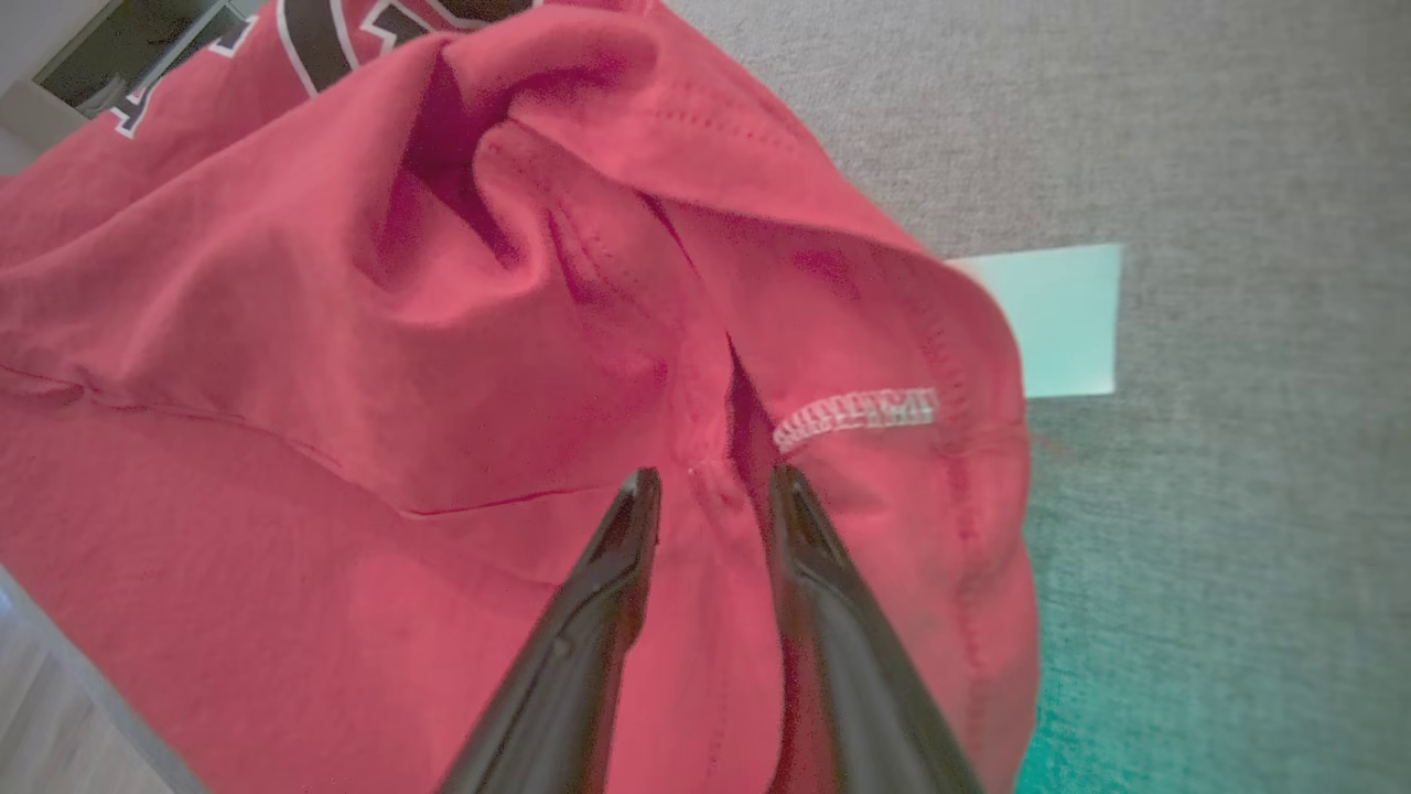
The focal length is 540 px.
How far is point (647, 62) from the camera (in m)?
0.107
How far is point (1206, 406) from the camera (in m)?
0.094
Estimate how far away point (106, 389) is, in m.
0.155
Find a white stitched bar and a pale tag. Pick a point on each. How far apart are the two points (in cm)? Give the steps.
White stitched bar: at (853, 416), depth ≈ 10.2 cm
Pale tag: at (1047, 321), depth ≈ 11.0 cm
Difference across the image ≈ 4.6 cm
Depth difference = 11.0 − 10.2 = 0.8 cm
Distance = √(difference across the image² + depth difference²) = √(4.6² + 0.8²) = 4.7 cm
